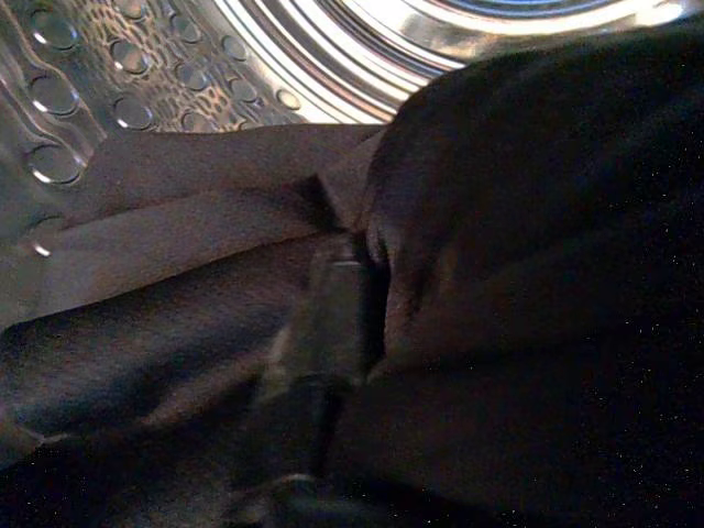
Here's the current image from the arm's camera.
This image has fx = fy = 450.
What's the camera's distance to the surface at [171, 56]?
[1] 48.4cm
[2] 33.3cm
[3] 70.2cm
[2]
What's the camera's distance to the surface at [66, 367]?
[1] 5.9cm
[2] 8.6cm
[2]
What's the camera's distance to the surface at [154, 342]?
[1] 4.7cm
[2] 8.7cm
[2]
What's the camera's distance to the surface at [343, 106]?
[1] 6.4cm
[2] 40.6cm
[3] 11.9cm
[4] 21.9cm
[2]
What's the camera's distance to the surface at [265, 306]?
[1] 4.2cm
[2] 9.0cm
[2]
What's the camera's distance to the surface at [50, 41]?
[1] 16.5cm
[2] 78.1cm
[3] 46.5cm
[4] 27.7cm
[4]
